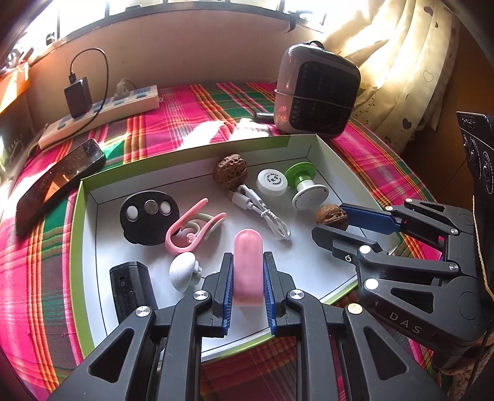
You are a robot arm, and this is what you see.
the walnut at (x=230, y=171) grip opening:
2.9 cm
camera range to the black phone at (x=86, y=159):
16.3 cm
